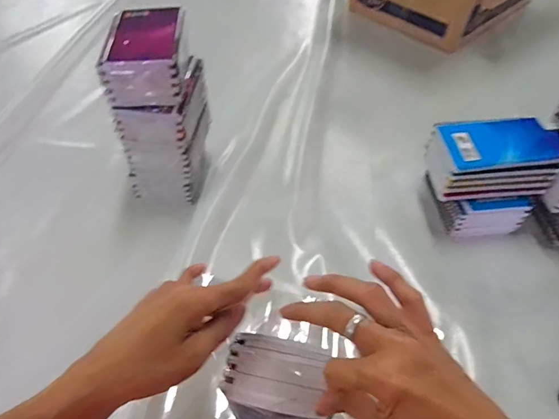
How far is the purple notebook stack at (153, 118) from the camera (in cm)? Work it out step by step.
Opposite edges: (133, 9), (191, 204)
Real size ≈ 29.2 cm
Size in pixels = sqrt((191 - 133)^2 + (204 - 9)^2) = 203 px
Focal length ≈ 400 px
Depth = focal length * real size / size in pixels = 400 * 29.2 / 203 = 57.5 cm
